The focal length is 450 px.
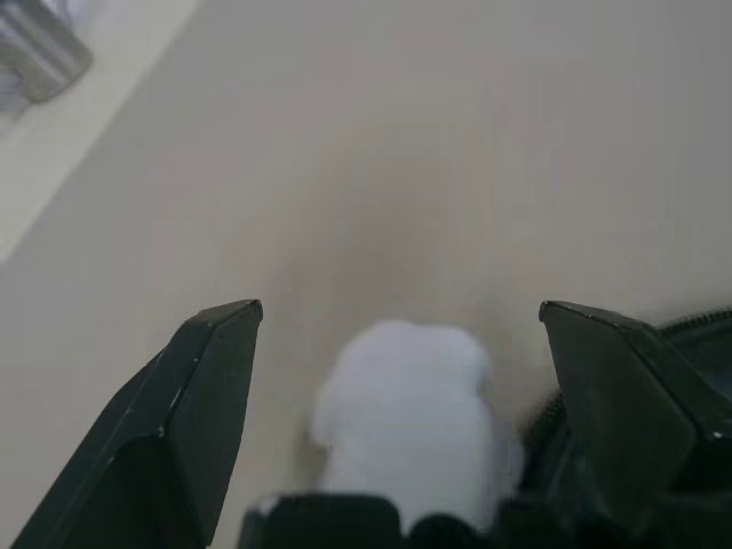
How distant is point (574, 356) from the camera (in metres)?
0.09

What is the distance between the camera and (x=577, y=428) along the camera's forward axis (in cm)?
8.7

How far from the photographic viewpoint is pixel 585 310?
9.0 centimetres

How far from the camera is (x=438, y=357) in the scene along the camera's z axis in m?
0.13

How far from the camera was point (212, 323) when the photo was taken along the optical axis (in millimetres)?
78

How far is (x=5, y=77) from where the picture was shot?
1.478ft

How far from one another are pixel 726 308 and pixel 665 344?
0.255 feet

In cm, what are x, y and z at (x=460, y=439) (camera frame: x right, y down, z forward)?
(2.4, 4.1, 11.4)

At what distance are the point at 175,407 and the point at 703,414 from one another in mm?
71

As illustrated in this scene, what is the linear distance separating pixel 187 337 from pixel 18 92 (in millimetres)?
556

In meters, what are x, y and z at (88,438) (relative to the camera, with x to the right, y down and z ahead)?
(-0.037, 0.021, 0.059)

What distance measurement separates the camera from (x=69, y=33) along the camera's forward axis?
45.0 centimetres

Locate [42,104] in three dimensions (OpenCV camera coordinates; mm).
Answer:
(-339, -184, 463)

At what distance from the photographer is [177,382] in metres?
0.06

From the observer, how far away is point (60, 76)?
46.2 cm
